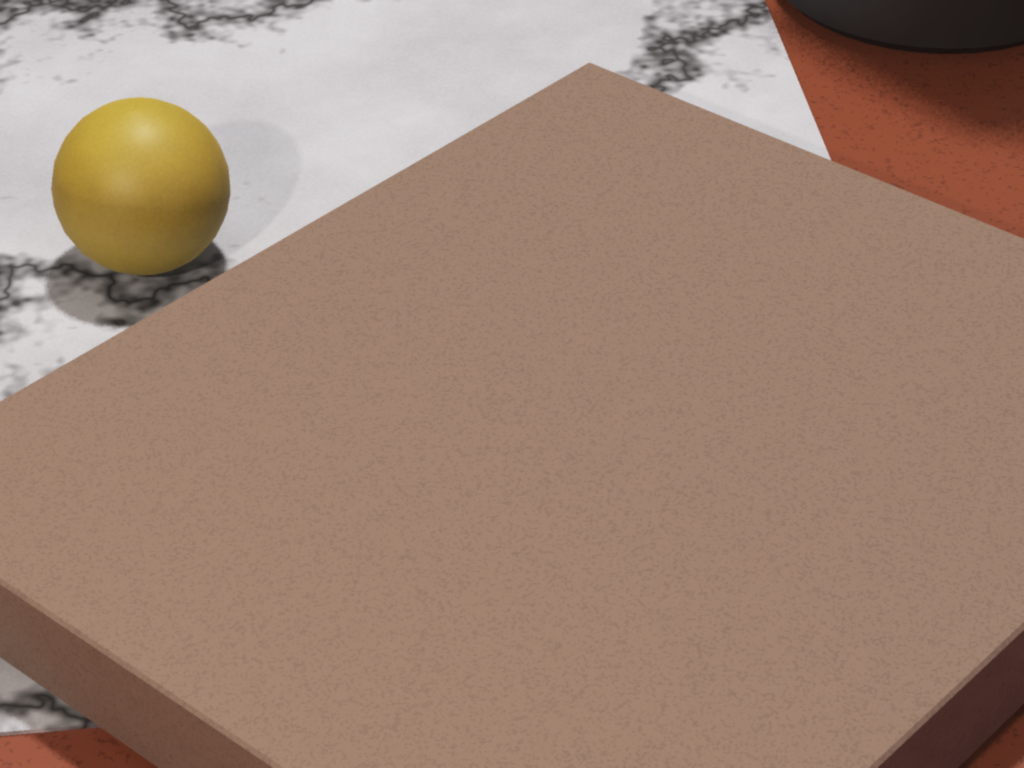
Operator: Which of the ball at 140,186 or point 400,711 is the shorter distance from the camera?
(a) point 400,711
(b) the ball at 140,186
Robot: (a)
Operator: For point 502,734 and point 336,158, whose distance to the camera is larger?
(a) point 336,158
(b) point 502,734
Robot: (a)
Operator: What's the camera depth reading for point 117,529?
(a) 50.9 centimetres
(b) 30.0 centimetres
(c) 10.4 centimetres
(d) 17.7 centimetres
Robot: (a)
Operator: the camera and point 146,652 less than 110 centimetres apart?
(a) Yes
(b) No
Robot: (a)
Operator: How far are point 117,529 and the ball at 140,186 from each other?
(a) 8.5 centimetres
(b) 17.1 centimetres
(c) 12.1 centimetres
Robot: (c)
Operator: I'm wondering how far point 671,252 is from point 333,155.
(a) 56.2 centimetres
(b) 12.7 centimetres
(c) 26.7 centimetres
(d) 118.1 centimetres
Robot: (b)
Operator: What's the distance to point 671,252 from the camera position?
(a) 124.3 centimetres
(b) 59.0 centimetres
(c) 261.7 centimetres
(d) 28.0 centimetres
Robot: (b)
